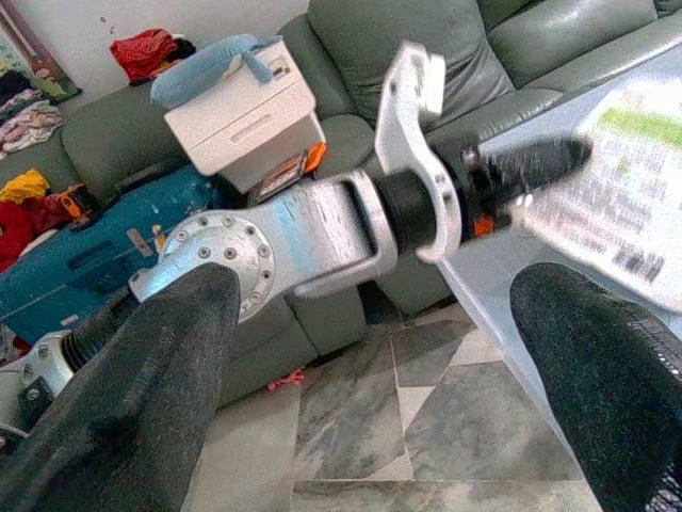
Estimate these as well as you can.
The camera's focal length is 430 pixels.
From the lens, point column 223, row 233 is about twenty-one centimetres away.
From point column 422, row 430 to point column 624, row 458 it is ninety-five centimetres.
Seen from the camera, point column 29, row 389 lies at a depth of twenty-seven centimetres.
